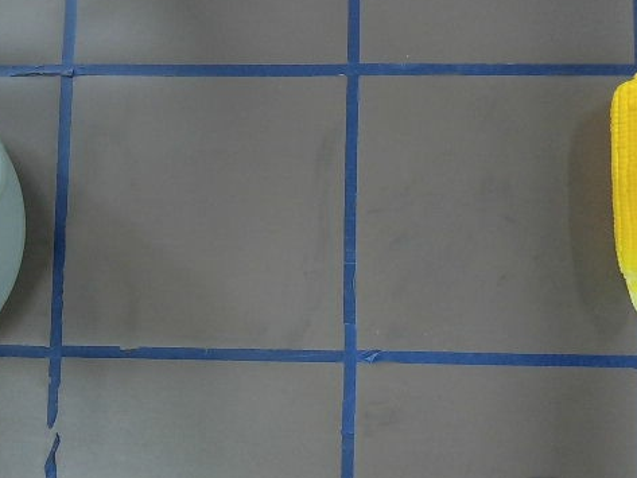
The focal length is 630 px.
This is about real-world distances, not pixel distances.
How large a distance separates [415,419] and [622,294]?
0.195 m

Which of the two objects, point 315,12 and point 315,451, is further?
point 315,12

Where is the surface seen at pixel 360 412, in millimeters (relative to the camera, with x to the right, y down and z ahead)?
(34, 141, 504)

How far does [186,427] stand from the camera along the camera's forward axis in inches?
19.68

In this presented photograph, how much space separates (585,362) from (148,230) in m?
0.371

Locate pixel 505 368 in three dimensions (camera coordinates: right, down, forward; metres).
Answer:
(0.151, 0.105, 0.509)

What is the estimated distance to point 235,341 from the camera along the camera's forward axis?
1.665 ft

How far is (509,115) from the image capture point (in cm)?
52.8

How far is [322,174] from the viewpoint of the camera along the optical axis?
1.709 feet

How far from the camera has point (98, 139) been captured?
20.49 inches

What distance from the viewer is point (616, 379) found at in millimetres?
510

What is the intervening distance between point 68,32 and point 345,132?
0.250 m

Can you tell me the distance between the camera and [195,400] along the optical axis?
1.648 ft

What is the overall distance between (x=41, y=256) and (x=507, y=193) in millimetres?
388

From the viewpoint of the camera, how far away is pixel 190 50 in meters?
0.528

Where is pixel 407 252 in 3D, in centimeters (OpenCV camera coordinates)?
(7.2, 1.1, 51.7)

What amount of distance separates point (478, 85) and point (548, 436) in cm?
29.1

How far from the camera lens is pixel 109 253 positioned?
51.2 cm

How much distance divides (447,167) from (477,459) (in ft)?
0.781
